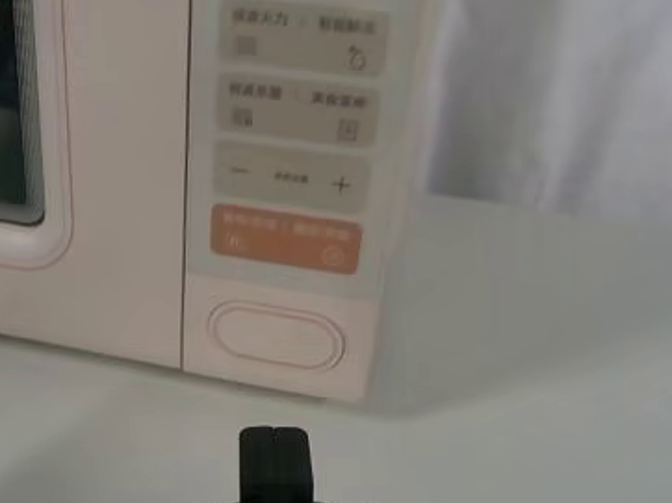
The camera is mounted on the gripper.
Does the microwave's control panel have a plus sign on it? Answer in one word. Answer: Yes
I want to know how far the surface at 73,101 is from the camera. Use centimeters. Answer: roughly 27.1 cm
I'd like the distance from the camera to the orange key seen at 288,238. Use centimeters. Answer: roughly 28.7 cm
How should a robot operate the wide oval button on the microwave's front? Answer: Press its center firmly inward
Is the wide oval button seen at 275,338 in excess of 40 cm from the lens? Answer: no
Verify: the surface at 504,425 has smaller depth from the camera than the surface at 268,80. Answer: no
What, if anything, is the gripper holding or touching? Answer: The gripper does not appear to be holding or touching anything.
